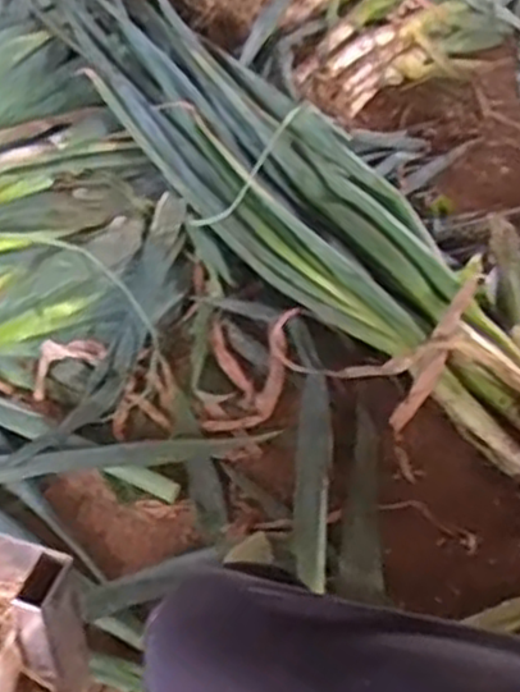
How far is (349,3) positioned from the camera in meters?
1.444

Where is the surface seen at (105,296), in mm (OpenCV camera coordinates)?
(-184, -59, 1076)

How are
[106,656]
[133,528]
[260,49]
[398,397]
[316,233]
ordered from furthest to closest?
[260,49] → [316,233] → [398,397] → [133,528] → [106,656]

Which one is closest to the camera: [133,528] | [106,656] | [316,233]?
[106,656]

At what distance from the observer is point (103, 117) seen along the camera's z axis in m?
1.160

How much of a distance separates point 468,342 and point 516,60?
72.4 centimetres

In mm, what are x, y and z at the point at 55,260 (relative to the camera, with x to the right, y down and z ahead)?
(-239, -100, 1057)

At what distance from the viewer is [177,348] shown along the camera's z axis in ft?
3.530

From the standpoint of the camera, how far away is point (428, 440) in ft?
3.238

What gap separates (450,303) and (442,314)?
18mm

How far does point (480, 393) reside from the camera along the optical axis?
39.88 inches

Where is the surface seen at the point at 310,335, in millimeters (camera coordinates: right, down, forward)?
(62, -12, 1079)

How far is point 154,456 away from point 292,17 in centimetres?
77.9

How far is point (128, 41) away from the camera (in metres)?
1.245

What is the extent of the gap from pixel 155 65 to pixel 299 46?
282 mm

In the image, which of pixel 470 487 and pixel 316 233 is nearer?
pixel 470 487

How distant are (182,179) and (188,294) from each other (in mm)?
158

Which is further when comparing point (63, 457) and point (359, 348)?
point (359, 348)

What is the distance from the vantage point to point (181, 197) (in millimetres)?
1140

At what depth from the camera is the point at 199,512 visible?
3.056 feet

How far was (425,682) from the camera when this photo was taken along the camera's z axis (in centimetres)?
39.6

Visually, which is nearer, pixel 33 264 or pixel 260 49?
pixel 33 264

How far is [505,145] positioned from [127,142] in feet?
1.989
